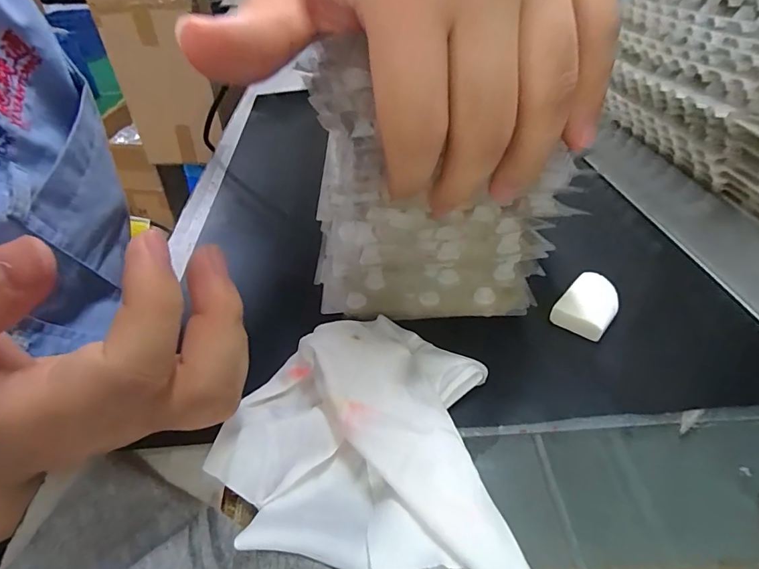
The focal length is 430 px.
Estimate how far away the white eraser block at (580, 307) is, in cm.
22.5
